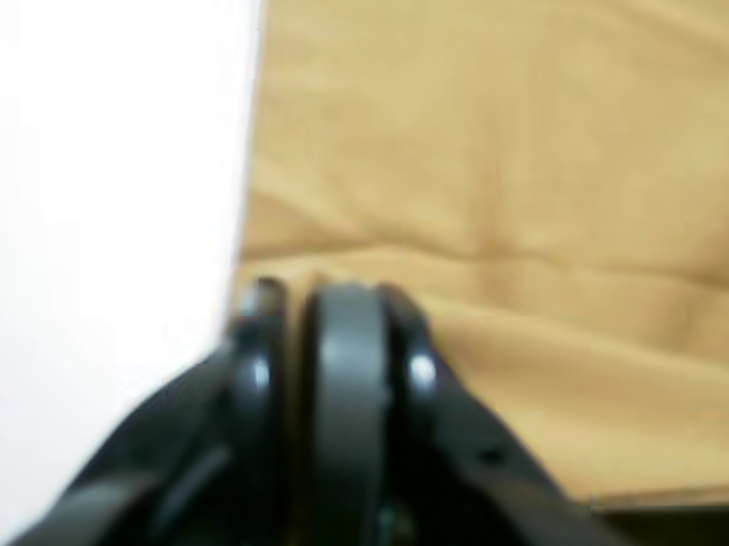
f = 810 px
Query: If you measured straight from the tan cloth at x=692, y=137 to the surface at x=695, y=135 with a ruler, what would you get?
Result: 0.1 centimetres
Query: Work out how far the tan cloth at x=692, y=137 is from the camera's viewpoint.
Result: 22.4 centimetres
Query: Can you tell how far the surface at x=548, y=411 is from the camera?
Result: 17.5 centimetres
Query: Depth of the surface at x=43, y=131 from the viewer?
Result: 19.6 centimetres
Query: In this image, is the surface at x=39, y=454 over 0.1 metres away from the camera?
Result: Yes
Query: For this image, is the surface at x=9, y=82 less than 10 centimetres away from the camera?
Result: No
